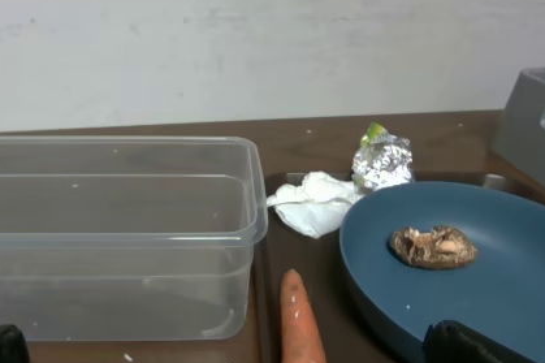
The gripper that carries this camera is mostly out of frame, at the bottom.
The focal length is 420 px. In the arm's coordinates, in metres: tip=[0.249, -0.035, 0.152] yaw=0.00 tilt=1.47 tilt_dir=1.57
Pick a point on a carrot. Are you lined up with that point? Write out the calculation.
Carrot: pixel (303, 350)
Where the gripper would land if it went straight down: below the picture
Offset right in the picture: about 0.049 m
Offset up in the picture: about 0.101 m
Picture right, in the arm's axes = (cos(yaw), sin(yaw)) = (cos(0.00), sin(0.00)) = (1.000, 0.000)
Picture up, in the arm's axes = (-sin(yaw), cos(yaw)) = (0.000, 1.000)
Move = offset right * picture right + offset up * picture up = 0.049 * (1.000, 0.000) + 0.101 * (0.000, 1.000) = (0.049, 0.101) m
Goal = tip + move = (0.249, -0.035) + (0.049, 0.101) = (0.298, 0.066) m
Length of the move = sqrt(0.049^2 + 0.101^2) = 0.112 m
Lined up (within 0.02 m)? 0.112 >= 0.02, so no
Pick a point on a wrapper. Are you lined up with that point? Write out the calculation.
Wrapper: pixel (380, 163)
Where the gripper would land if it went straight down: below the picture
Offset right in the picture: about 0.159 m
Offset up in the picture: about 0.322 m
Picture right, in the arm's axes = (cos(yaw), sin(yaw)) = (cos(0.00), sin(0.00)) = (1.000, 0.000)
Picture up, in the arm's axes = (-sin(yaw), cos(yaw)) = (0.000, 1.000)
Move = offset right * picture right + offset up * picture up = 0.159 * (1.000, 0.000) + 0.322 * (0.000, 1.000) = (0.159, 0.322) m
Goal = tip + move = (0.249, -0.035) + (0.159, 0.322) = (0.408, 0.287) m
Length of the move = sqrt(0.159^2 + 0.322^2) = 0.359 m
Lined up (within 0.02 m)? 0.359 >= 0.02, so no
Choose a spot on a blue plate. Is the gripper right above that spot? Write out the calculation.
Blue plate: pixel (537, 285)
Where the gripper would land if it went straight down: below the picture
Offset right in the picture: about 0.243 m
Offset up in the picture: about 0.175 m
Picture right, in the arm's axes = (cos(yaw), sin(yaw)) = (cos(0.00), sin(0.00)) = (1.000, 0.000)
Picture up, in the arm's axes = (-sin(yaw), cos(yaw)) = (0.000, 1.000)
Move = offset right * picture right + offset up * picture up = 0.243 * (1.000, 0.000) + 0.175 * (0.000, 1.000) = (0.243, 0.175) m
Goal = tip + move = (0.249, -0.035) + (0.243, 0.175) = (0.492, 0.140) m
Length of the move = sqrt(0.243^2 + 0.175^2) = 0.299 m
Lined up (within 0.02 m)? 0.299 >= 0.02, so no
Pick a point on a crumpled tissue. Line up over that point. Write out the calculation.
Crumpled tissue: pixel (314, 204)
Where the gripper would land if it went straight down: below the picture
Offset right in the picture: about 0.084 m
Offset up in the picture: about 0.269 m
Picture right, in the arm's axes = (cos(yaw), sin(yaw)) = (cos(0.00), sin(0.00)) = (1.000, 0.000)
Picture up, in the arm's axes = (-sin(yaw), cos(yaw)) = (0.000, 1.000)
Move = offset right * picture right + offset up * picture up = 0.084 * (1.000, 0.000) + 0.269 * (0.000, 1.000) = (0.084, 0.269) m
Goal = tip + move = (0.249, -0.035) + (0.084, 0.269) = (0.333, 0.234) m
Length of the move = sqrt(0.084^2 + 0.269^2) = 0.282 m
Lined up already (within 0.02 m)? 0.282 >= 0.02, so no
